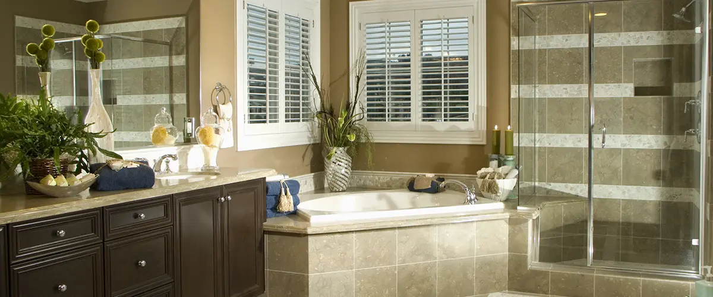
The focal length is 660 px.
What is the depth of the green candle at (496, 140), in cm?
479.7
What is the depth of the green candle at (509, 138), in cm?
473.0
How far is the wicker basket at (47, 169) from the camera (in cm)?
255.5
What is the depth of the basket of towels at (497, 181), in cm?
450.8
